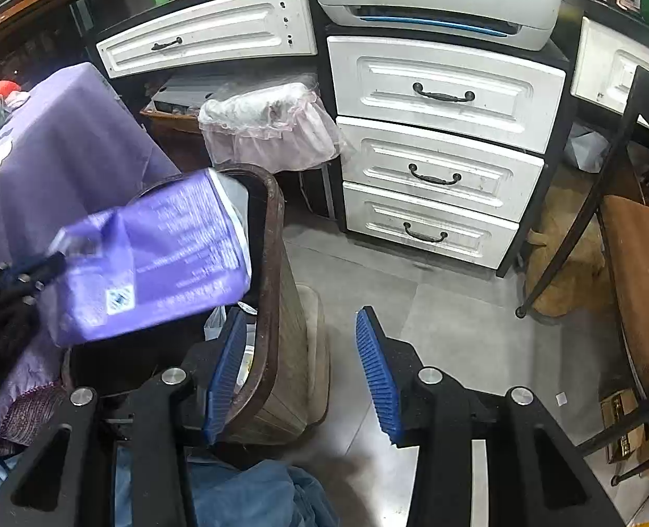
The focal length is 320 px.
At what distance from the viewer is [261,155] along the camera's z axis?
0.73 metres

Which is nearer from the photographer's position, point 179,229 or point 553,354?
point 179,229

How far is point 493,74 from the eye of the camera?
15.99 inches

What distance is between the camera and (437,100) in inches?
19.52

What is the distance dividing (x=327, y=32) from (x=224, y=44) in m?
0.24

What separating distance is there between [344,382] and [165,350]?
0.44m

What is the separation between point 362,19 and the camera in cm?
41.3

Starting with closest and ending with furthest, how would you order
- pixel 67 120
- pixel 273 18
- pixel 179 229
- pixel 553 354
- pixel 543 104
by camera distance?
pixel 179 229 < pixel 67 120 < pixel 543 104 < pixel 273 18 < pixel 553 354

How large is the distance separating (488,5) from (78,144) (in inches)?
21.99

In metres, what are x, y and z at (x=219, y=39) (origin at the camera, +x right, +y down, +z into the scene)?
(-0.222, -0.482, 0.541)

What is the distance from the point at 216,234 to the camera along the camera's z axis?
0.670ft

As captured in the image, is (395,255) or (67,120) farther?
(395,255)

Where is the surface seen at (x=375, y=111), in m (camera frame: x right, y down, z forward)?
(0.103, -0.292, 0.568)

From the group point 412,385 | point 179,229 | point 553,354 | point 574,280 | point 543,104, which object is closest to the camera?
point 412,385

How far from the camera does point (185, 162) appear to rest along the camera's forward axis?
98.2 centimetres

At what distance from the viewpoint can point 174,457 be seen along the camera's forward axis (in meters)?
0.05

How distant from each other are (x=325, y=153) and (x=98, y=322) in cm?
58.1

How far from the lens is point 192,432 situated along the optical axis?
0.06 meters

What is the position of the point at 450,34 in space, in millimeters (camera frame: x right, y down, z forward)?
(207, -350, 378)

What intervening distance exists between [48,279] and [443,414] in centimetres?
22.6

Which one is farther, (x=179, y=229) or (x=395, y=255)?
(x=395, y=255)

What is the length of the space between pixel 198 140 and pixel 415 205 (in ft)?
2.13

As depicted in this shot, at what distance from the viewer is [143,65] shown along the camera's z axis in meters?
0.67
